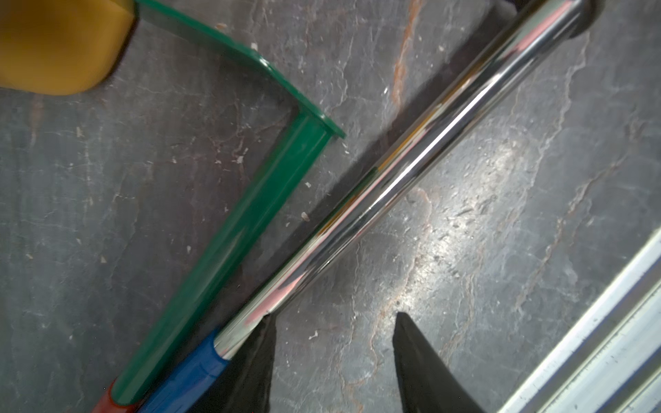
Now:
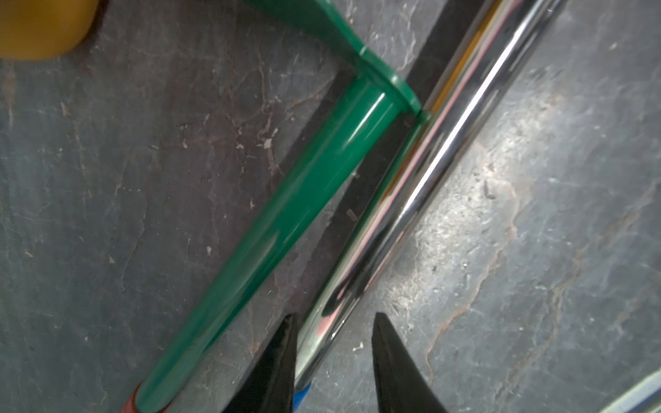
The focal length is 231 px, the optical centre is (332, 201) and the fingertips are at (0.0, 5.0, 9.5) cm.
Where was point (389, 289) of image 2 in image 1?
[337, 281]
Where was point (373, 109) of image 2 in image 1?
[312, 136]
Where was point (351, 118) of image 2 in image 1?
[296, 141]
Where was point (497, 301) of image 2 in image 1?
[423, 288]
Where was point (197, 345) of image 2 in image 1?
[167, 341]
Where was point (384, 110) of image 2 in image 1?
[320, 136]
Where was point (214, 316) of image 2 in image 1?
[185, 311]
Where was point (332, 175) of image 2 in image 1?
[282, 182]
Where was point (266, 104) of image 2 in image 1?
[239, 129]
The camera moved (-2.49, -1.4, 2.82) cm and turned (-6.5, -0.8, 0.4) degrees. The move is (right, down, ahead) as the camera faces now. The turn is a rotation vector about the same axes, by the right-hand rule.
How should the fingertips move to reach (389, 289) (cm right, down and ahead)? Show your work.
Same point in image 1: (337, 281)
Lens distortion: small
Corrected for the turn = (337, 281) rotated by (6.5, 0.8, -0.4) degrees = (340, 253)
Shift in x = 340 − 389 = -49 px
Pixels from centre = 340 − 332 = 8 px
Depth = (focal length × move right − pixels from centre × move ahead) / shift = (231 × (-2.49) − 8 × 2.82) / (-49) = (-575.19 − 22.56) / (-49) = -597.75 / (-49) = 12.2 cm
Right of the camera ≈ 3.0 cm
Down from the camera ≈ 4.3 cm
From the fingertips = (right, down, depth) − fingertips = (3.0, 4.3, 12.2) − (0.0, 5.0, 9.5) = (3.0, -0.7, 2.7) cm
Between the fingers? no
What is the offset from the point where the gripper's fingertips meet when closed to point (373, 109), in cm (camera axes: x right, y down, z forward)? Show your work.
Same point in image 1: (312, 136)
Lens distortion: small
Corrected for the turn = (312, 136) rotated by (6.5, 0.8, -0.4) degrees = (314, 107)
Shift in x = 314 − 373 = -59 px
Pixels from centre = 314 − 332 = -18 px
Depth = (focal length × move right − pixels from centre × move ahead) / shift = (231 × (-2.49) − (-18) × 2.82) / (-59) = (-575.19 − (-50.76)) / (-59) = -524.43 / (-59) = 8.9 cm
Right of the camera ≈ 1.6 cm
Down from the camera ≈ -3.3 cm
From the fingertips = (right, down, depth) − fingertips = (1.6, -3.3, 8.9) − (0.0, 5.0, 9.5) = (1.6, -8.3, -0.6) cm
Between the fingers? no
